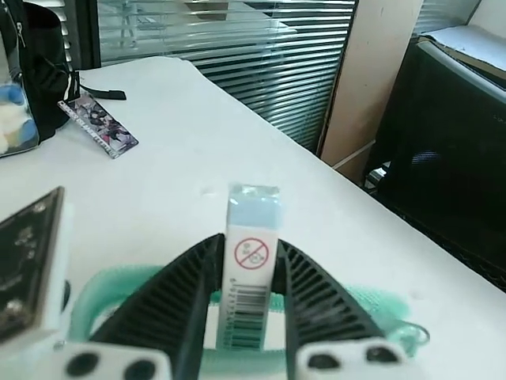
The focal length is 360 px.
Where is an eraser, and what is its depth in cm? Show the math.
Pixel: (251, 237)
Edges: (224, 265), (273, 270)
Apparent size = sqrt((273 - 224)^2 + (270 - 265)^2) = 49 px
Actual size ≈ 1.7 cm
Distance from the camera = focal length * actual size / apparent size = 360 * 1.7 / 49 = 12.5 cm
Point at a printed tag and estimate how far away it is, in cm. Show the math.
Pixel: (98, 123)
Edges: (74, 99), (126, 150)
Apparent size = sqrt((126 - 74)^2 + (150 - 99)^2) = 73 px
Actual size ≈ 8.9 cm
Distance from the camera = focal length * actual size / apparent size = 360 * 8.9 / 73 = 43.9 cm
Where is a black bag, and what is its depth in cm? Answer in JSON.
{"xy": [32, 72], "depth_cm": 38.9}
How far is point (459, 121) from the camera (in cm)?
48.4
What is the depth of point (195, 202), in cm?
43.5
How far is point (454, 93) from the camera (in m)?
0.466
